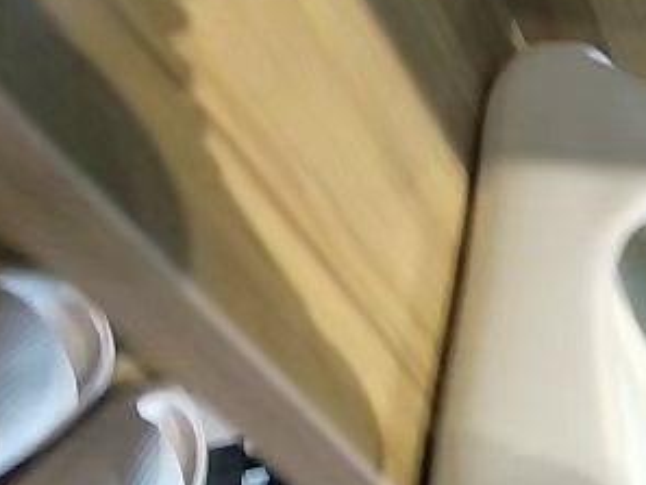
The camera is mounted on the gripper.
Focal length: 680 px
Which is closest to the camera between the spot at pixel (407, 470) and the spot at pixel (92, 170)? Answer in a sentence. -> Comparing how far the spot at pixel (407, 470) and the spot at pixel (92, 170) are from the camera, the nearer is the spot at pixel (92, 170).
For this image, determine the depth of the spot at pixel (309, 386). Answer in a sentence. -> Along the camera's viewing axis, the spot at pixel (309, 386) is 5.7 in out.
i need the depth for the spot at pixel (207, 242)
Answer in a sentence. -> The z-distance from the camera to the spot at pixel (207, 242) is 4.8 in.
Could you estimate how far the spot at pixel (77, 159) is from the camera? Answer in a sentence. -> The spot at pixel (77, 159) appears at a camera distance of 4.1 in.
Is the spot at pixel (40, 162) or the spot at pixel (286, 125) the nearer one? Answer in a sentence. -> In the comparison between the spot at pixel (40, 162) and the spot at pixel (286, 125), the closer to the camera is the spot at pixel (40, 162).
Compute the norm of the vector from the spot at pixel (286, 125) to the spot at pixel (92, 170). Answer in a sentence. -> The distance of the spot at pixel (286, 125) from the spot at pixel (92, 170) is about 1.8 in.
